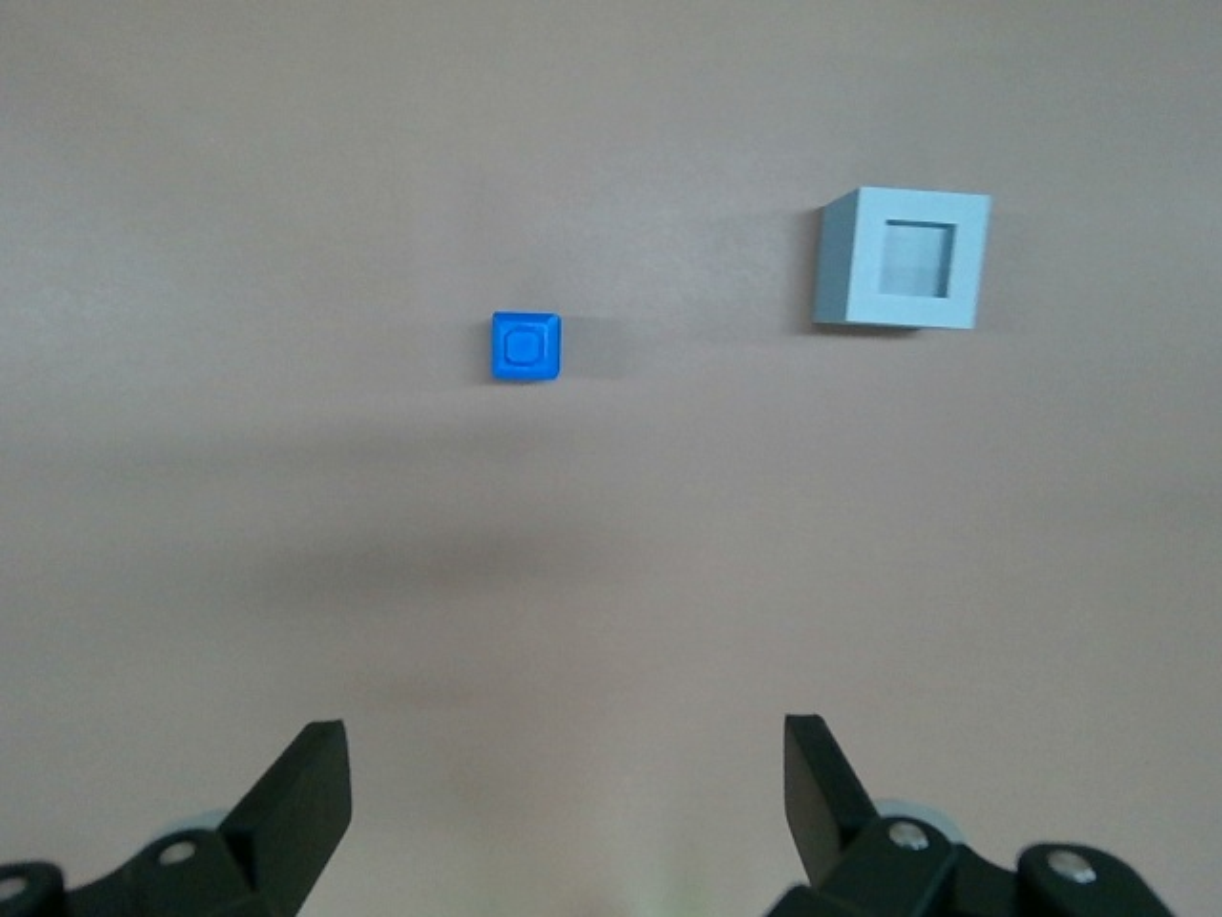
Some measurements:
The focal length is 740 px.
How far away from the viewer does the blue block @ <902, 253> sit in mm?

From where the picture was taken, the blue block @ <902, 253> is about 513 millimetres away.

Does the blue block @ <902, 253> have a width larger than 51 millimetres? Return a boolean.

True

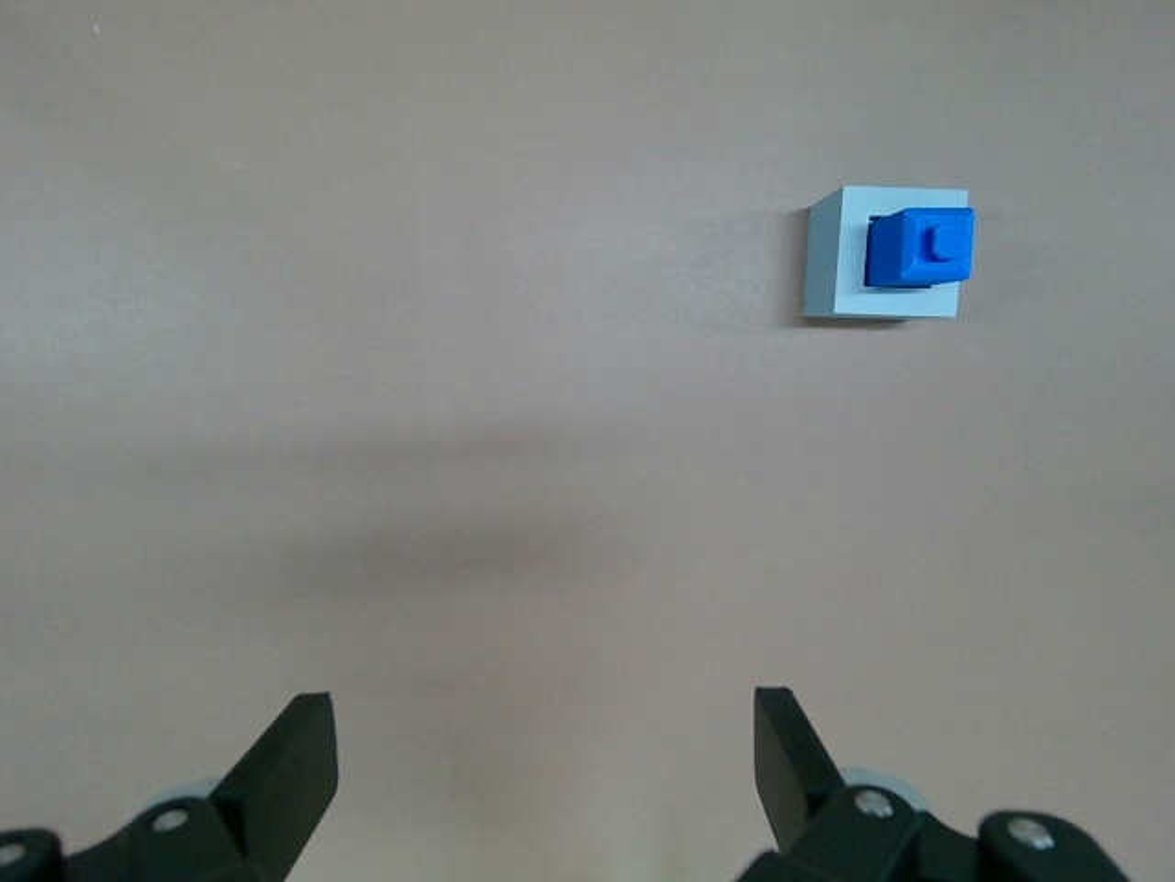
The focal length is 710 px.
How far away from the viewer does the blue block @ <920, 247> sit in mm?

From where the picture was taken, the blue block @ <920, 247> is about 459 millimetres away.

